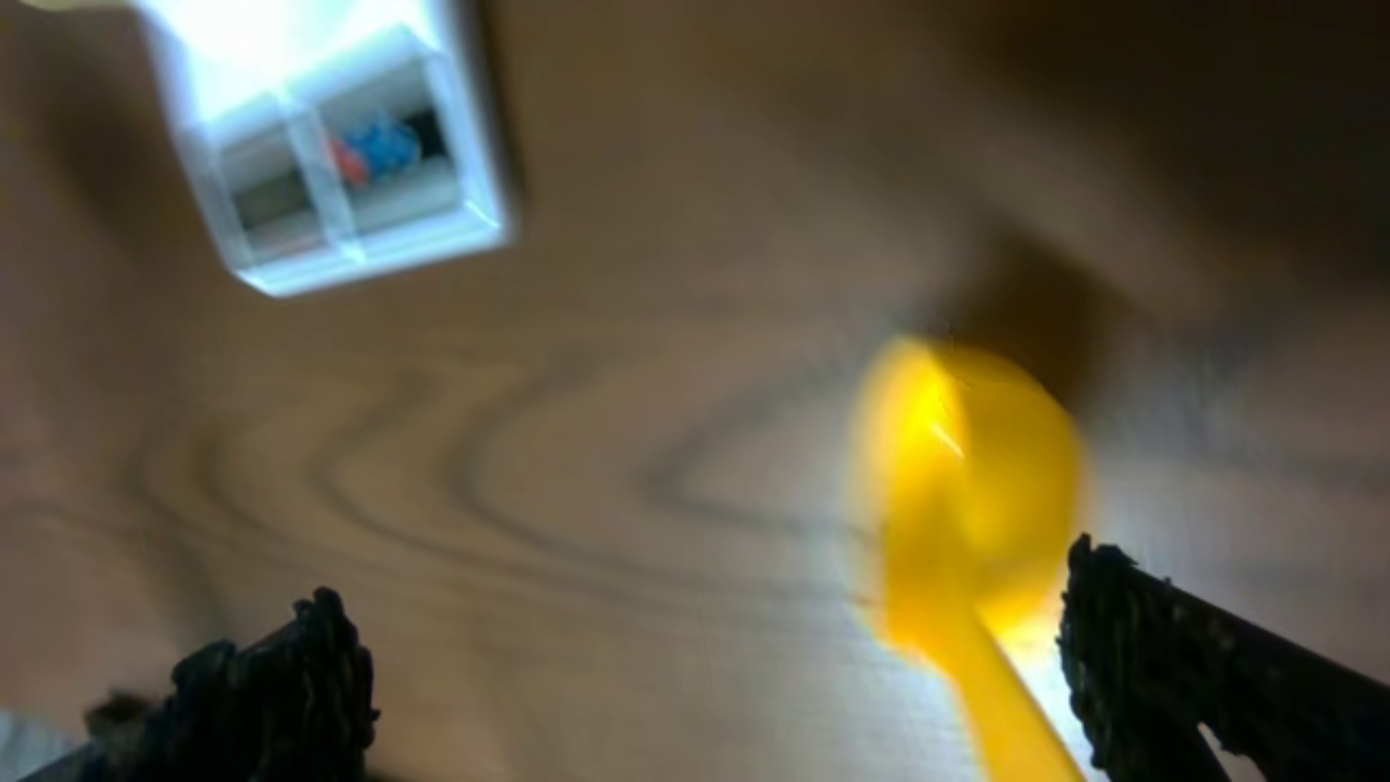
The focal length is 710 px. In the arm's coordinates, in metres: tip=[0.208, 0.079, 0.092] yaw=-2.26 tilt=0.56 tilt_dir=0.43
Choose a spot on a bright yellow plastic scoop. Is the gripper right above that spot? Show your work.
Bright yellow plastic scoop: pixel (967, 446)
Spot straight below the gripper: (891, 450)
Gap right in the image ≈ 0.020 m
Gap up in the image ≈ 0.006 m
Image right, in the arm's axes = (cos(yaw), sin(yaw)) = (cos(-2.26), sin(-2.26)) = (-0.636, -0.772)
Image up, in the arm's axes = (-sin(yaw), cos(yaw)) = (0.772, -0.636)
Move = gap right · image right + gap up · image up = 0.020 · (-0.636, -0.772) + 0.006 · (0.772, -0.636) = (-0.008, -0.019) m
Goal = tip + move = (0.208, 0.079) + (-0.008, -0.019) = (0.200, 0.060) m
Distance to move = √((-0.008)² + (-0.019)²) = 0.021 m
Lined up (within 0.02 m)? 0.021 ≥ 0.02, so no
